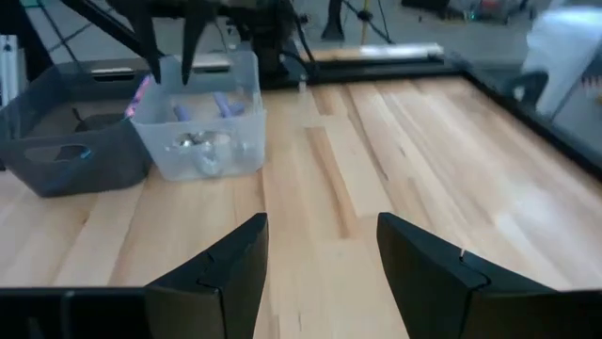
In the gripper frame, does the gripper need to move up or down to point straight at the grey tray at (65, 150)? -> Down.
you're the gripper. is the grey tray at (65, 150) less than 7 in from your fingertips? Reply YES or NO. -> NO.
